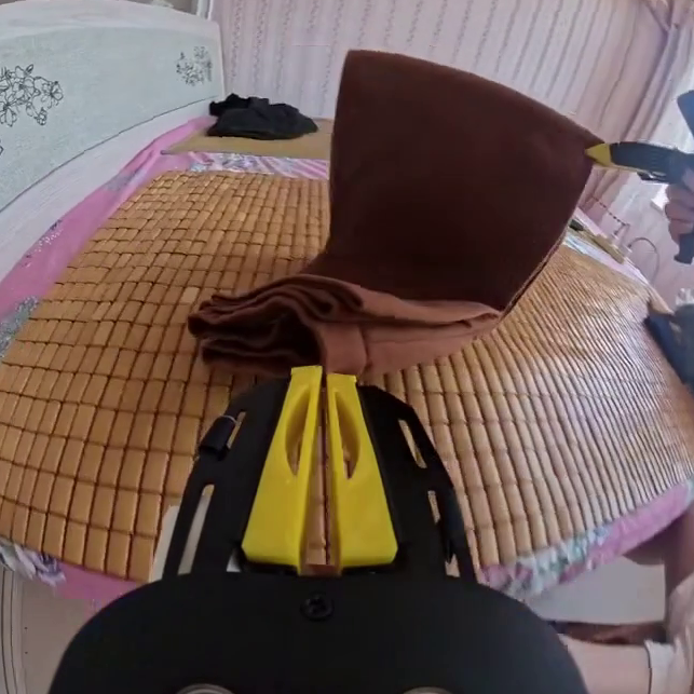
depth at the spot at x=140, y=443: 229mm.
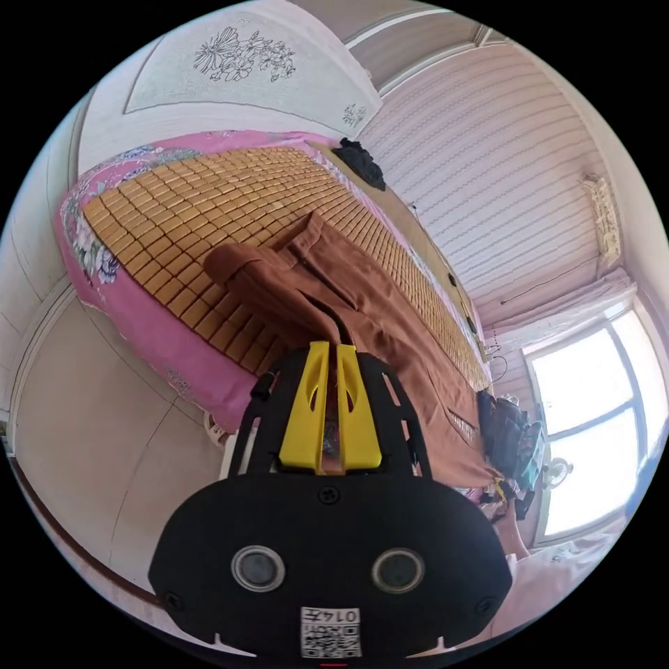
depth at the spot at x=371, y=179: 1024mm.
